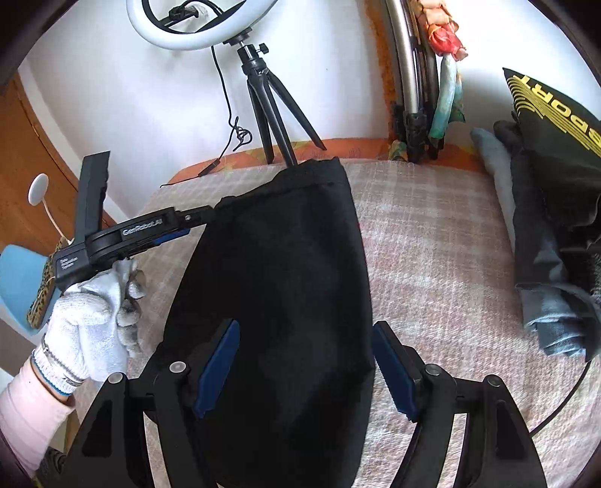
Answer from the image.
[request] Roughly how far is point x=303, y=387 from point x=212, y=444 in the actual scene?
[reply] 87 millimeters
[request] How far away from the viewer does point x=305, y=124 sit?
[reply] 305 millimeters
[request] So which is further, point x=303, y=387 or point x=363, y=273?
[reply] point x=363, y=273
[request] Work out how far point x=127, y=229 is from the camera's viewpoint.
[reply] 141 millimeters
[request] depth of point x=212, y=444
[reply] 120 millimeters
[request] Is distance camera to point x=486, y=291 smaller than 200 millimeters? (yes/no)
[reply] yes
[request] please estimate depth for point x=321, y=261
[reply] 181 millimeters
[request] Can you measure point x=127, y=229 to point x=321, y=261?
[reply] 158 millimeters
